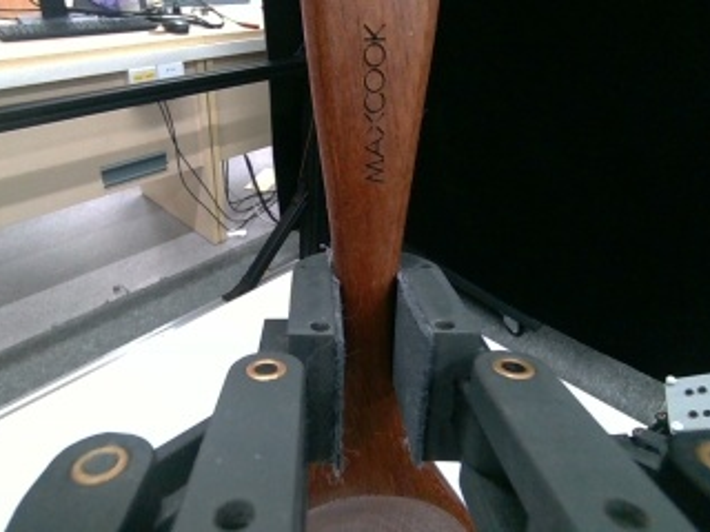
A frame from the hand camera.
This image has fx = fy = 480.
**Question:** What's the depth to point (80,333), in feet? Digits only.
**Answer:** 4.4

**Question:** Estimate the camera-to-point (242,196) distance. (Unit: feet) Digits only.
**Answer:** 6.2

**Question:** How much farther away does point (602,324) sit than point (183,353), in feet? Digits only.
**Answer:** 2.4

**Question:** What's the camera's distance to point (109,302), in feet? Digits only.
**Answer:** 4.8

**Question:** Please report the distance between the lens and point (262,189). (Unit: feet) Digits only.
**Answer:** 6.5

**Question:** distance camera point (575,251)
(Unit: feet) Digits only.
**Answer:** 3.9

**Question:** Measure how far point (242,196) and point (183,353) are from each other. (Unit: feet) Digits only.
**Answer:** 4.8

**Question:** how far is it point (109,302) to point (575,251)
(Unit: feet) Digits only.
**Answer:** 4.4

